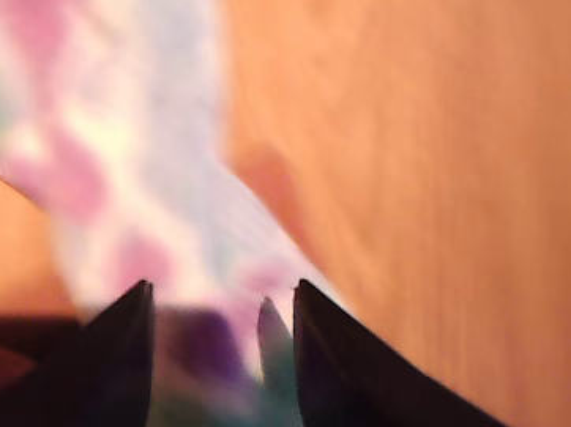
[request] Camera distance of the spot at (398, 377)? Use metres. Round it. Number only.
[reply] 0.10
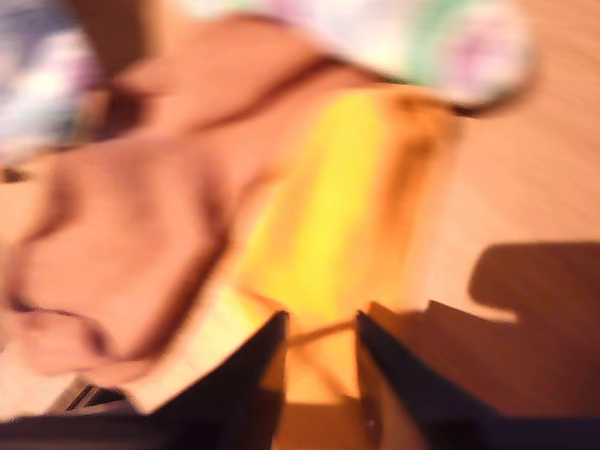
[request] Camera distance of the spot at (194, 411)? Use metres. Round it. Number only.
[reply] 0.08
